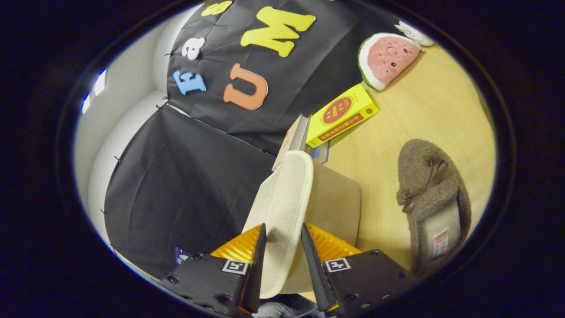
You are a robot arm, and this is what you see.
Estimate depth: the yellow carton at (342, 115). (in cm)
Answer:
In this image, the depth of the yellow carton at (342, 115) is roughly 37.9 cm.
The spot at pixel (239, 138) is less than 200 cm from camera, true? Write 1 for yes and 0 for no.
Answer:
1
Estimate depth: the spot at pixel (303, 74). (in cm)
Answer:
Judging by eye, the spot at pixel (303, 74) is 58.5 cm from the camera.
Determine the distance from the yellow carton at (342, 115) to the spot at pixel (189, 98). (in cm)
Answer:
The yellow carton at (342, 115) and the spot at pixel (189, 98) are 120.6 cm apart.
